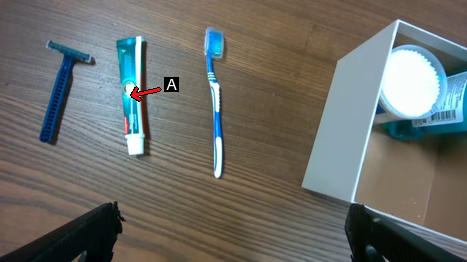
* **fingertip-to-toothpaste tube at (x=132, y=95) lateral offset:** Left by 11.6cm
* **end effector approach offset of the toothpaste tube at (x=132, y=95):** 19.3cm
